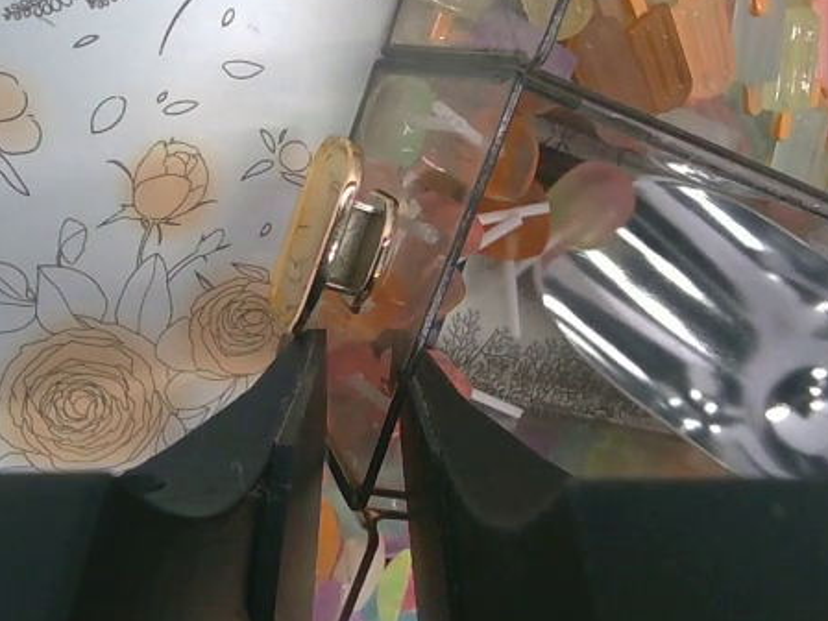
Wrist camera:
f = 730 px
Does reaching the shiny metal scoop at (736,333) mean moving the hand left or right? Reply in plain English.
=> With respect to the fingers, the shiny metal scoop at (736,333) is located on the right.
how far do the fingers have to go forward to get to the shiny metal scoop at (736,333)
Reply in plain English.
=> Depth-wise, along the approach, the shiny metal scoop at (736,333) lies in front of the fingers by 1.0 in.
